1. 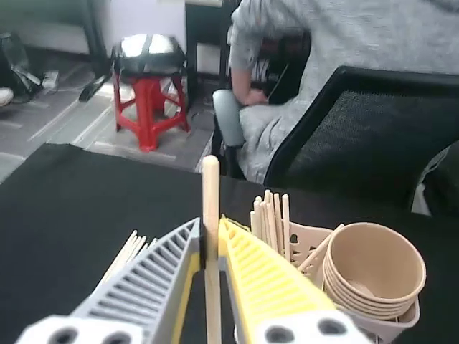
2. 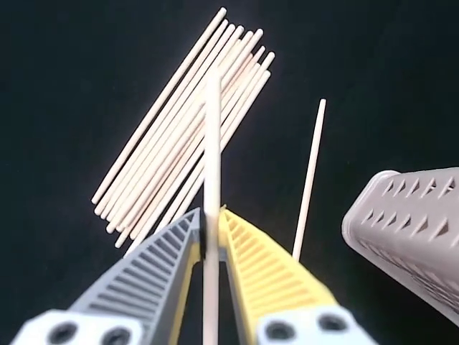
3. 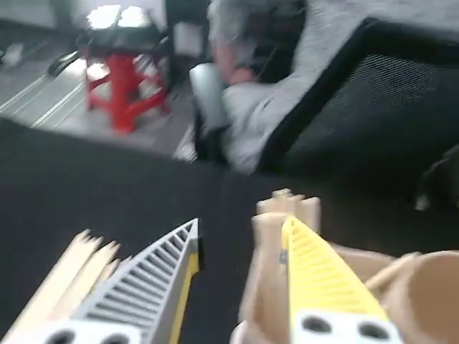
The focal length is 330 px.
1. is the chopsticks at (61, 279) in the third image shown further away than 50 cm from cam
no
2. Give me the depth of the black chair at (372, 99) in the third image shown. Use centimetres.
44.4 cm or so.
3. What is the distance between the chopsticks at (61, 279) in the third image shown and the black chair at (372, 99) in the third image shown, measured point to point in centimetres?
Roughly 43.4 cm.
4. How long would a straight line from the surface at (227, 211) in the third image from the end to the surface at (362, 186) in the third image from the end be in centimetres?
roughly 33.3 cm
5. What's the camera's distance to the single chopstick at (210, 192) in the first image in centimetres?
I'd say 12.9 cm.
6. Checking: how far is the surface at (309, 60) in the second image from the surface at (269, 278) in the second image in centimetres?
Just about 23.0 cm.
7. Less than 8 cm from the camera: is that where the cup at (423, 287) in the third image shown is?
no
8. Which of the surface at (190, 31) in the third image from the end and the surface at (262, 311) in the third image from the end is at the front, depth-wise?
The surface at (262, 311) in the third image from the end is nearer.
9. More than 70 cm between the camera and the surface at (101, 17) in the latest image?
yes
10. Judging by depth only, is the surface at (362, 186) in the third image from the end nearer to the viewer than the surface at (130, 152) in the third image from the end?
yes
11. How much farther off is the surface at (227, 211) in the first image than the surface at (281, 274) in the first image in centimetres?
The surface at (227, 211) in the first image is 45.5 cm farther back.
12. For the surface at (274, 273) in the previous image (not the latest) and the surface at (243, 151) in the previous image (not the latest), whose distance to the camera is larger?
That would be the surface at (243, 151) in the previous image (not the latest).
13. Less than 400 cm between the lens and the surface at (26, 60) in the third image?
yes
